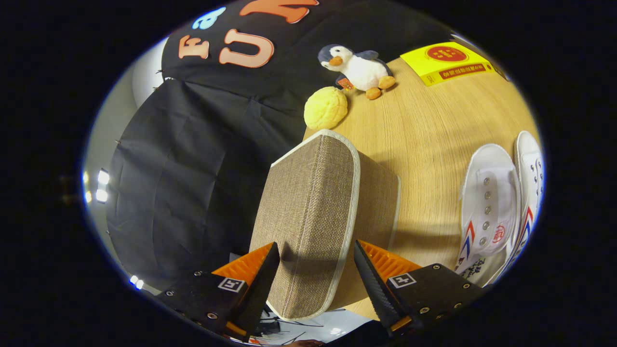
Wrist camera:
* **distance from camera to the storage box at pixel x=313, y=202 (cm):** 14
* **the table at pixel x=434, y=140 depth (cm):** 21
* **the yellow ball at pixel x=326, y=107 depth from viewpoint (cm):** 41
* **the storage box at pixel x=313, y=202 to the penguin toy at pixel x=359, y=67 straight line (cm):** 41
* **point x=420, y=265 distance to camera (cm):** 15
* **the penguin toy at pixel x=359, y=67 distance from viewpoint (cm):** 30
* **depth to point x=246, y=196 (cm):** 90
